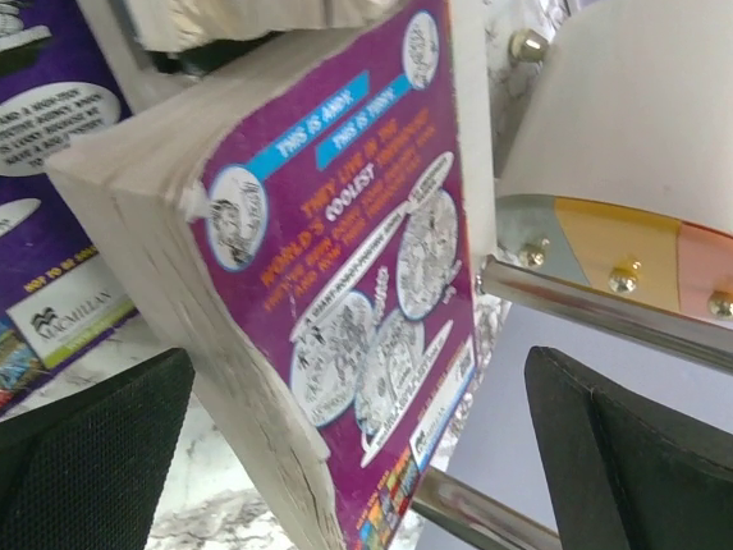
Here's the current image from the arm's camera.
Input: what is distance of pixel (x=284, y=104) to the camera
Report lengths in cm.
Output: About 13.1 cm.
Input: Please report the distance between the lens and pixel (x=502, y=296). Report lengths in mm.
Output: Estimated at 383 mm.
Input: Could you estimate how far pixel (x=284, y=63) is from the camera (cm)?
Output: Looks like 14.0 cm.
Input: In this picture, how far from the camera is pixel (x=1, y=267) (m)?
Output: Roughly 0.183 m from the viewpoint.
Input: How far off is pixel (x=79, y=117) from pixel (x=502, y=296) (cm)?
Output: Around 28.0 cm, point to point.
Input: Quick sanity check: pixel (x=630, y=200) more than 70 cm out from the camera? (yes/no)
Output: No.
